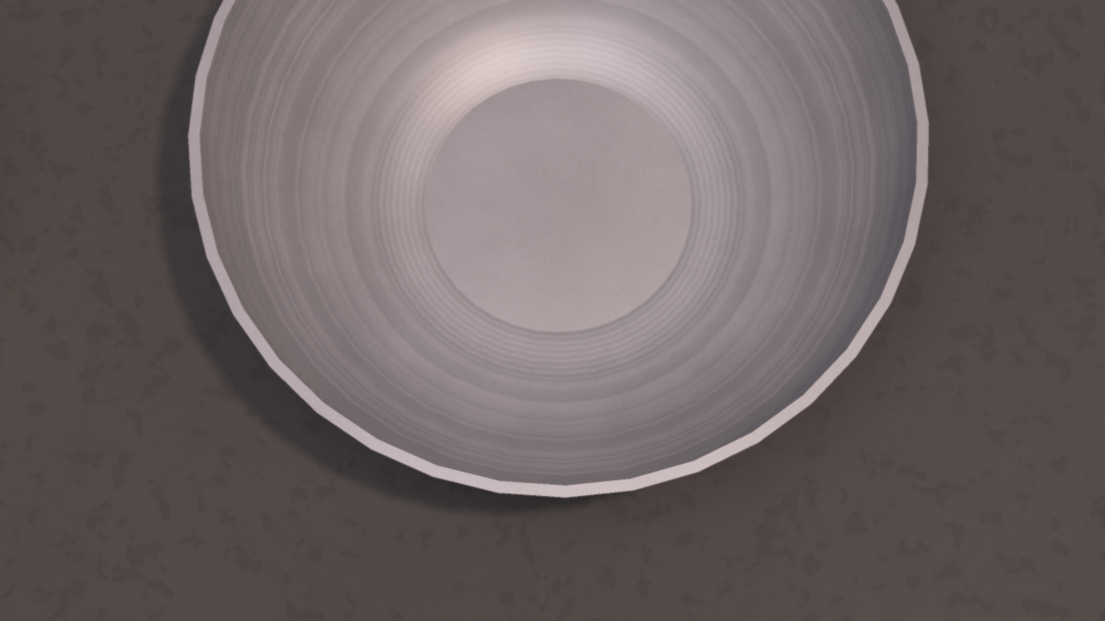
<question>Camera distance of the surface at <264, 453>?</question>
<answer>53.9 centimeters</answer>
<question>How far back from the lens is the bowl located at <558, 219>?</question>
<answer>55.3 centimeters</answer>
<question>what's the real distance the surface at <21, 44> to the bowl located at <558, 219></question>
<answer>17.7 centimeters</answer>
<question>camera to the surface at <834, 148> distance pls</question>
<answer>53.2 centimeters</answer>
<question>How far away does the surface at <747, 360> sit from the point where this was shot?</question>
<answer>52.2 centimeters</answer>
